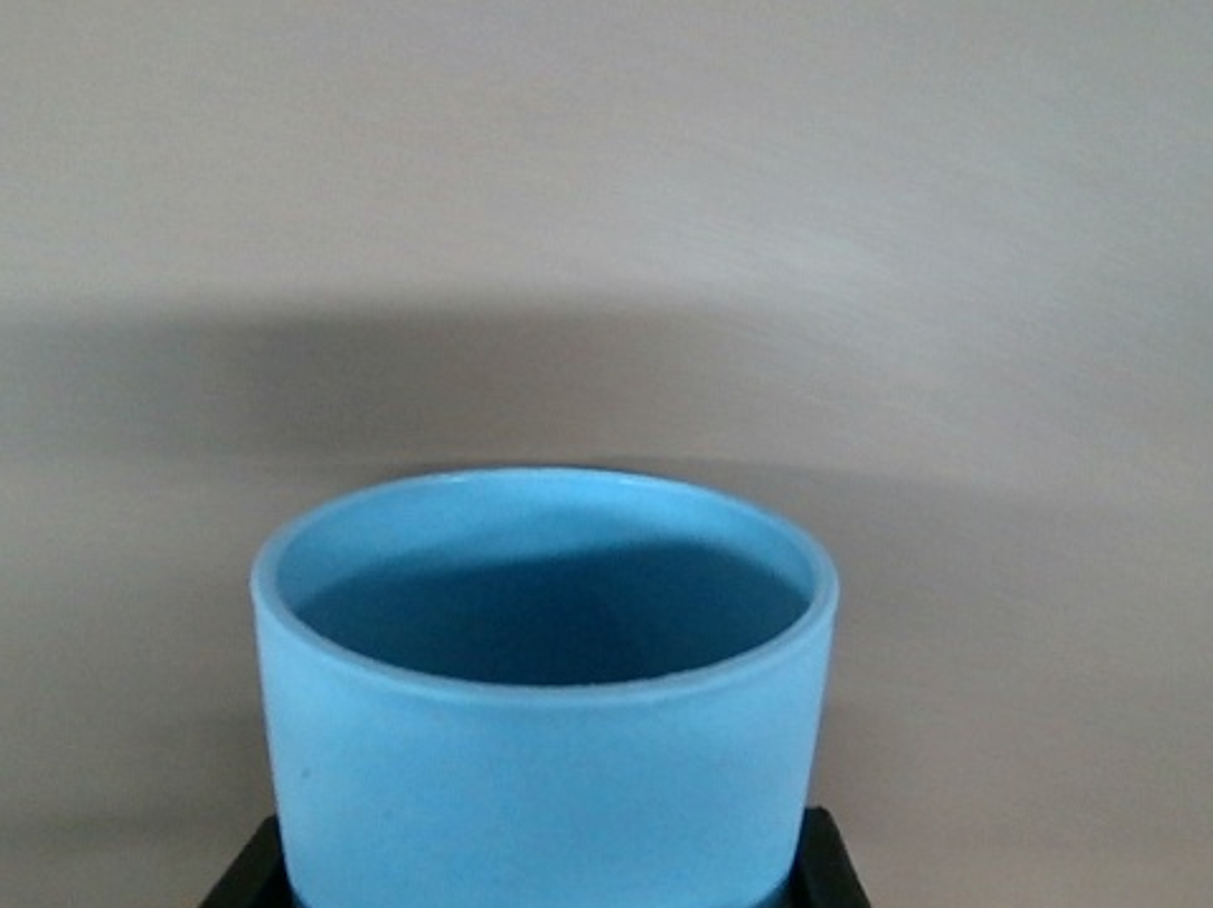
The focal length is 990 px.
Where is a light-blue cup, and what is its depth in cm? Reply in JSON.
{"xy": [513, 838], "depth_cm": 12.3}
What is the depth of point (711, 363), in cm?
17.4
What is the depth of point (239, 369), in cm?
17.4
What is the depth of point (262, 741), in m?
0.192
